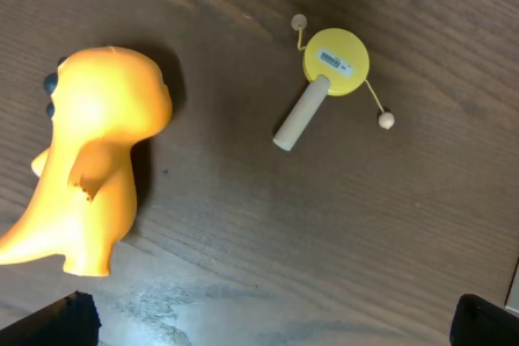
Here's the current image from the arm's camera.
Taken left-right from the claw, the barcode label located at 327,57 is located 4.2 centimeters to the right.
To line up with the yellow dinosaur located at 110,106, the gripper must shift left.
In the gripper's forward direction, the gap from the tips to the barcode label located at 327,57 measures 21.8 centimeters.
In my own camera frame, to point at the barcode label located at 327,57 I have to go up.
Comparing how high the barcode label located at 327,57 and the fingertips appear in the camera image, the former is higher.
